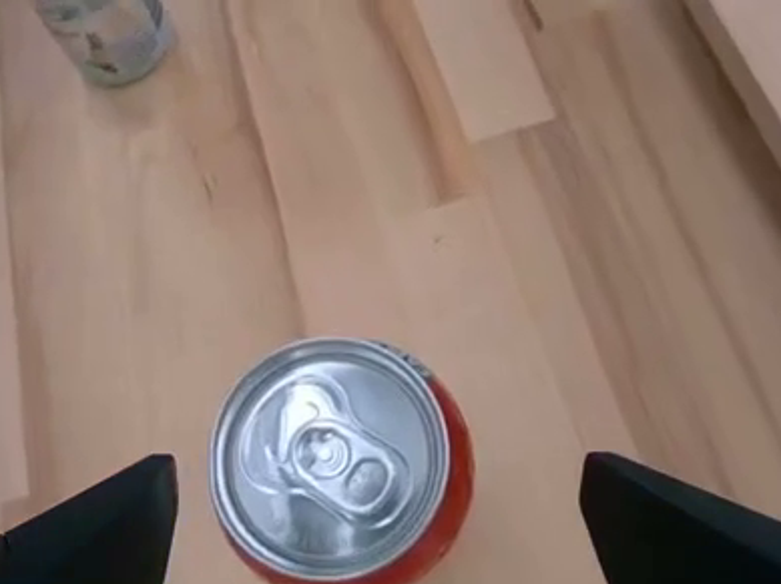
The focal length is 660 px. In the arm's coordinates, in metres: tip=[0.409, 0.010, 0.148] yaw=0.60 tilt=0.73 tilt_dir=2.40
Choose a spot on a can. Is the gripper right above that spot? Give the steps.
Can: pixel (342, 450)
Going straight down, the gripper lands at: (406, 501)
Gap right in the image ~ -0.014 m
Gap up in the image ~ 0.011 m
Image right, in the arm's axes = (cos(yaw), sin(yaw)) = (cos(0.60), sin(0.60)) = (0.825, 0.565)
Image up, in the arm's axes = (-sin(yaw), cos(yaw)) = (-0.565, 0.825)
Move = gap right * image right + gap up * image up = -0.014 * (0.825, 0.565) + 0.011 * (-0.565, 0.825) = (-0.018, 0.001) m
Goal = tip + move = (0.409, 0.010) + (-0.018, 0.001) = (0.391, 0.011) m
Distance to move = sqrt((-0.018)**2 + 0.001**2) = 0.018 m
Lined up (within 0.02 m)? 0.018 < 0.02, so yes
